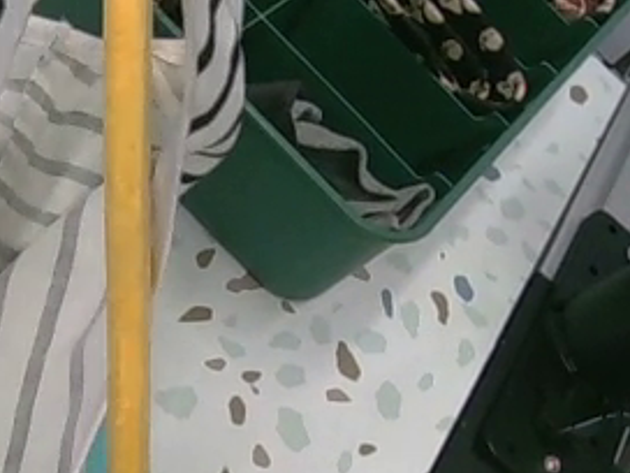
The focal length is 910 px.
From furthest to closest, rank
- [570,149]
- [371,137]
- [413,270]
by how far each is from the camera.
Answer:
1. [570,149]
2. [413,270]
3. [371,137]

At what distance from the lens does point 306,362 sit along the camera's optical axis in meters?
0.428

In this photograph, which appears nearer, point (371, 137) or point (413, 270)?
point (371, 137)

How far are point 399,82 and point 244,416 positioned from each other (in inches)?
7.20

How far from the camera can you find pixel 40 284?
28.6 cm

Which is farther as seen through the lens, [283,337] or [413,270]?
[413,270]

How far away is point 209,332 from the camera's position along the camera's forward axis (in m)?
0.408

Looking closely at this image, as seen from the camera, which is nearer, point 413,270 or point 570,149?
point 413,270

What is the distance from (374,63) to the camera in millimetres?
467

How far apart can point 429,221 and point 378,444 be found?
0.364ft

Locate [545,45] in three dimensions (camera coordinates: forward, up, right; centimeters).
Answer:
(54.4, 10.3, 12.5)

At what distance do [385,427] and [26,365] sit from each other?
0.206 m

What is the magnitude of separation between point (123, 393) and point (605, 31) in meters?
0.459

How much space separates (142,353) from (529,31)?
45.8 cm

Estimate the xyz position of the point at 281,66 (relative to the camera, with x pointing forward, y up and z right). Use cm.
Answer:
(42.1, 7.5, -1.7)

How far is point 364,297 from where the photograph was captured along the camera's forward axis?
466 mm

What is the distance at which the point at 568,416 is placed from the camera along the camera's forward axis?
47.5 cm

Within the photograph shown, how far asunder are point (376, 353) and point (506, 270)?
115 mm

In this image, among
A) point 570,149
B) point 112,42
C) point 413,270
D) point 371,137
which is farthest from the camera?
point 570,149

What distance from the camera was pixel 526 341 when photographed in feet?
1.643

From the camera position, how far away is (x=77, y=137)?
29.2 centimetres

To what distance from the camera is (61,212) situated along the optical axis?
0.964 ft

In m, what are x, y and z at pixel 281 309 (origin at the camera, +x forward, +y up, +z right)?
(0.435, -0.035, -0.017)
